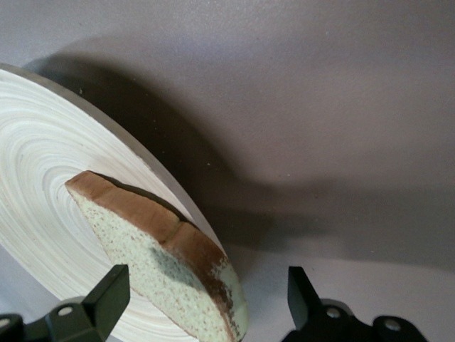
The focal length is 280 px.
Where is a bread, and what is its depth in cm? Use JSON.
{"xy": [180, 271], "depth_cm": 14.5}
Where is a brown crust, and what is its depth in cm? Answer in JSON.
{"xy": [178, 236], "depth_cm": 14.3}
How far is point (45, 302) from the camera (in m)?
0.55
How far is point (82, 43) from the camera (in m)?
0.16
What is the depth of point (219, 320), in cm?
15.0
